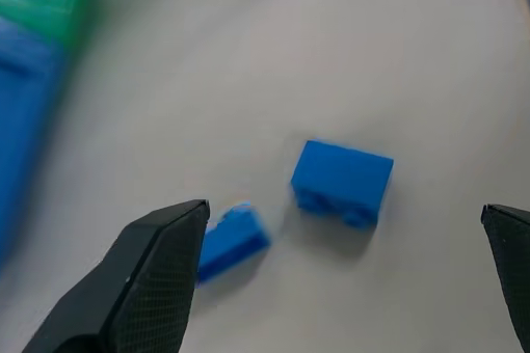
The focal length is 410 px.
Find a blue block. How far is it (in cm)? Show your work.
Position in the image: (341, 181)
Opposite edges: (296, 171), (383, 195)
Apparent size = √((383 - 296)² + (195 - 171)²) = 90 px
Real size ≈ 3.2 cm
Depth = focal length × real size / apparent size = 410 × 3.2 / 90 = 14.6 cm
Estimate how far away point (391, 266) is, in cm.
13.7
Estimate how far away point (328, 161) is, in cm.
14.6
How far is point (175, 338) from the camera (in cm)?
7.8
